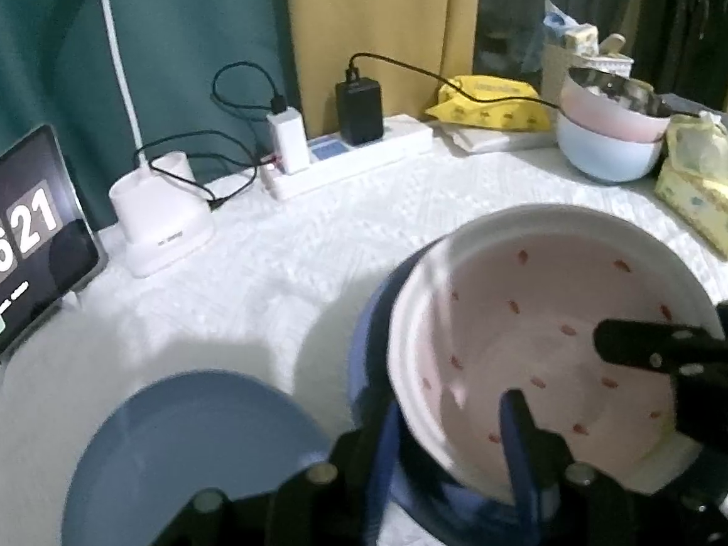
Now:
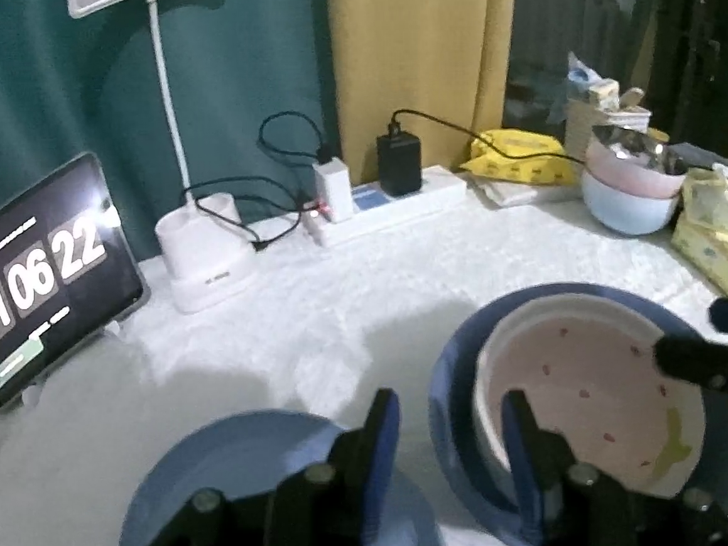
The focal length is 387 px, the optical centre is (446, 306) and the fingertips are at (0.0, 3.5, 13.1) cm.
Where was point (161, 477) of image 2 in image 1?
[99, 448]
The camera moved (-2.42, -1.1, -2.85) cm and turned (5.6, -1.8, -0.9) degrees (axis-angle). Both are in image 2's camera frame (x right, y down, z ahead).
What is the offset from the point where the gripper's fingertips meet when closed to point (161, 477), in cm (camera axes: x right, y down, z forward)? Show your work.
In image 1: (99, 448)
Lens distortion: too large to triangulate
Depth by eye ≈ 17.0 cm
Right of the camera ≈ -17.4 cm
Down from the camera ≈ 10.4 cm
Offset = (right, down, depth) − fingertips = (-17.4, 10.4, 17.0) − (0.0, 3.5, 13.1) = (-17.4, 6.9, 3.9) cm
Between the fingers? no
